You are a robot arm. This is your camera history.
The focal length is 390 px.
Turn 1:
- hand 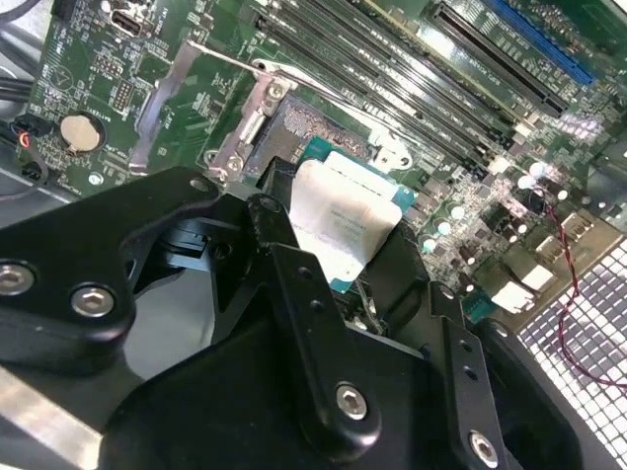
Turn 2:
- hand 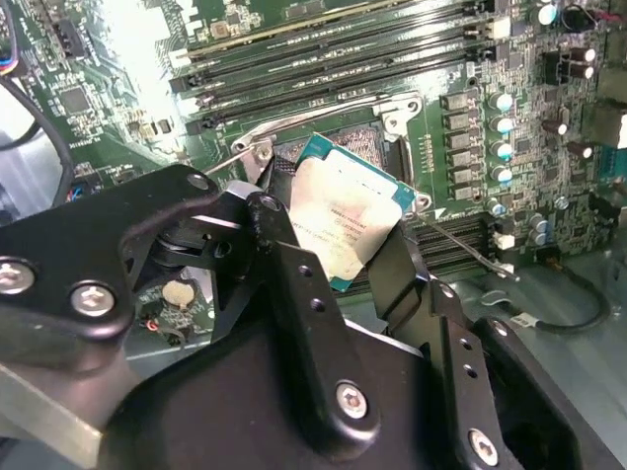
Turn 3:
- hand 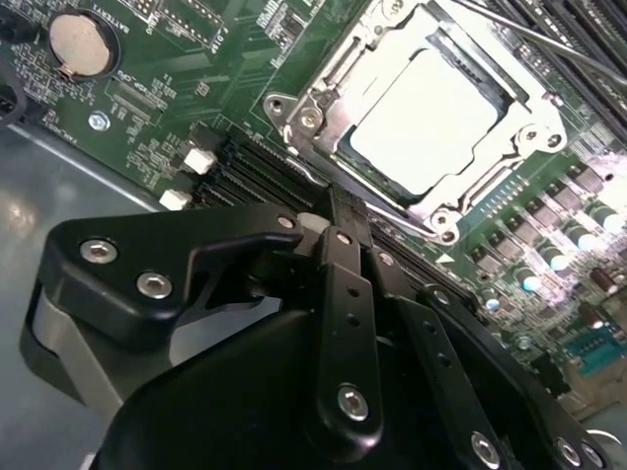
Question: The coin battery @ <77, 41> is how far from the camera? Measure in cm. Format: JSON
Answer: {"result_cm": 13.2}

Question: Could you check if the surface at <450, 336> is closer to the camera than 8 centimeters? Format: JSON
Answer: {"result": false}

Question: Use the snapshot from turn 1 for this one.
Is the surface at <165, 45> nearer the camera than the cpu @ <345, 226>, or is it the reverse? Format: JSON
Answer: {"result": "cpu @ <345, 226>"}

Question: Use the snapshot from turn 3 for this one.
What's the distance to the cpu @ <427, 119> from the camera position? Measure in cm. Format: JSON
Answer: {"result_cm": 14.3}

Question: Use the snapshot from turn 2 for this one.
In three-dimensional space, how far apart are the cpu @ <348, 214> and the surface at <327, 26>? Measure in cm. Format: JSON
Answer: {"result_cm": 10.0}

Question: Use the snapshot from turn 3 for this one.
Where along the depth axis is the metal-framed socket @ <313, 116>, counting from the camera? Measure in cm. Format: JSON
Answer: {"result_cm": 14.5}

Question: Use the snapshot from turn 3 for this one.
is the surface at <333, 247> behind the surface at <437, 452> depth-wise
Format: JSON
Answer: {"result": true}

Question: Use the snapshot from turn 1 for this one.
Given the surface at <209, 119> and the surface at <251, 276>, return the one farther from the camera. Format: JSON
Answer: {"result": "surface at <209, 119>"}

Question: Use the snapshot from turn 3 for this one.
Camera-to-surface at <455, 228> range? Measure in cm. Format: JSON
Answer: {"result_cm": 17.4}

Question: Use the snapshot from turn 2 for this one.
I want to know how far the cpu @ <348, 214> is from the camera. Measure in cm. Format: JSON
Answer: {"result_cm": 14.7}

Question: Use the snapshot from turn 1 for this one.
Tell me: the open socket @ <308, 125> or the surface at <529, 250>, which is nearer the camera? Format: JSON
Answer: {"result": "open socket @ <308, 125>"}

